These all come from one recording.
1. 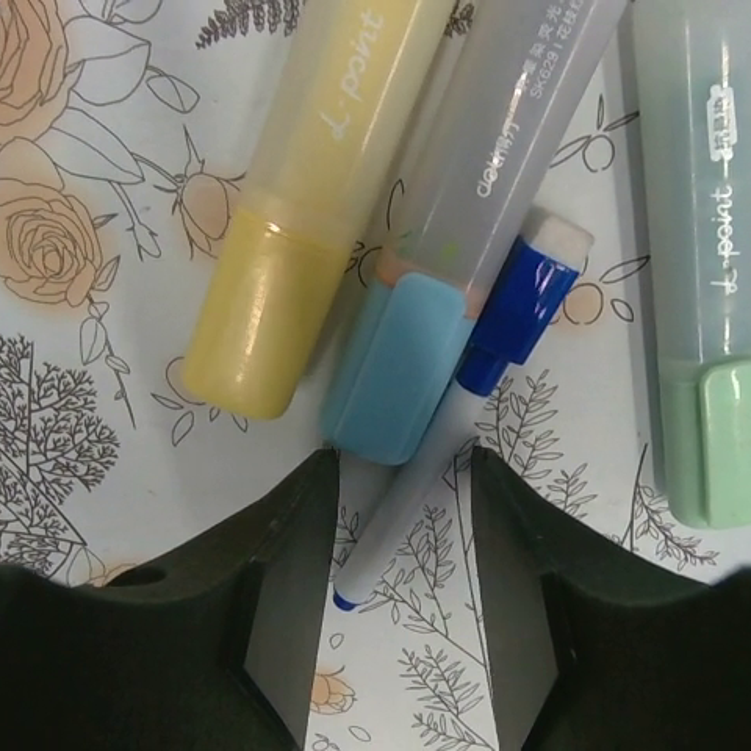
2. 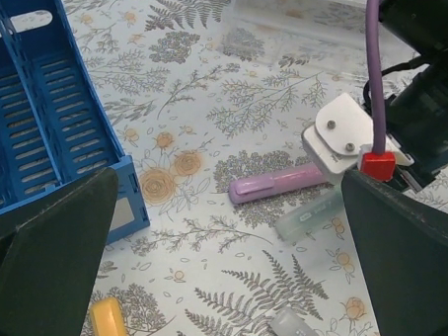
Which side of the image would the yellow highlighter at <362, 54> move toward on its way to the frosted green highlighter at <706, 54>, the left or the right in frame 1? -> right
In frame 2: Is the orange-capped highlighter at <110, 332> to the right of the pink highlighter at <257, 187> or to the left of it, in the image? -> left
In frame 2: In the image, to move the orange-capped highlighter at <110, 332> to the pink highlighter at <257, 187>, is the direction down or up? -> up
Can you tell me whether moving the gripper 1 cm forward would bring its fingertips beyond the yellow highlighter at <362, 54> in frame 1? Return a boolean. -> False
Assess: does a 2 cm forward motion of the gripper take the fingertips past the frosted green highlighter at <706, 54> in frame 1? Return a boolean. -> False
